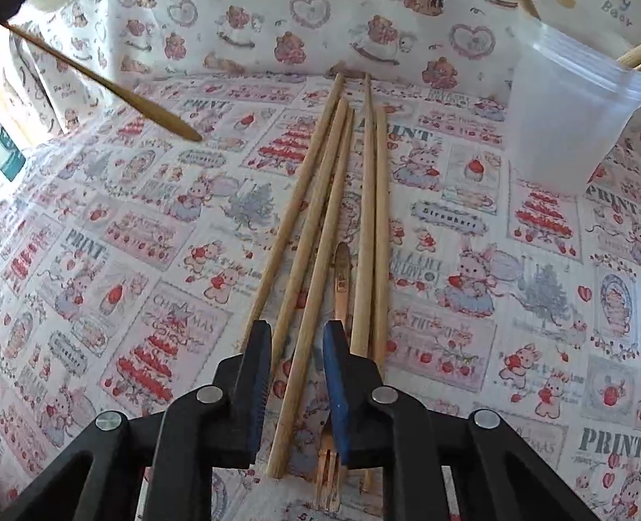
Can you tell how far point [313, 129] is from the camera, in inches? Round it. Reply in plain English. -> From the lens, point [313, 129] is about 9 in away.
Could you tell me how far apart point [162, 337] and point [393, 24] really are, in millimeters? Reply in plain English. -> Measured point to point, point [162, 337] and point [393, 24] are 267 mm apart.
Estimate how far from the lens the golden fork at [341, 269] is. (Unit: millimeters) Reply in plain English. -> The distance from the camera to the golden fork at [341, 269] is 169 mm.
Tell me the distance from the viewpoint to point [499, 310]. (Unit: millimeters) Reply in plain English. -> In this image, the depth of point [499, 310] is roughly 148 mm.
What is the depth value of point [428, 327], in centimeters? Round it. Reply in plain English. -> Point [428, 327] appears at a camera distance of 15 cm.
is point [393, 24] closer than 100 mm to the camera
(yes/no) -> No
